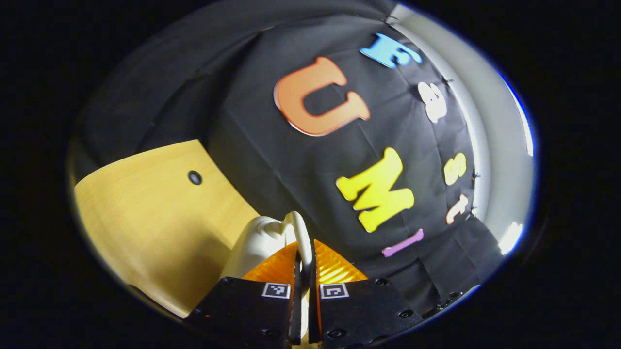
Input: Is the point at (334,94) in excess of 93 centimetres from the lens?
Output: no
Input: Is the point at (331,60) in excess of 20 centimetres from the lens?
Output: yes
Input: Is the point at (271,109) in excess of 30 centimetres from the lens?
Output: yes
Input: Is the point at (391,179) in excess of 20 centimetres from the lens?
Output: yes
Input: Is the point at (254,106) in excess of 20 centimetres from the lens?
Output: yes
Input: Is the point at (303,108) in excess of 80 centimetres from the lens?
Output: no
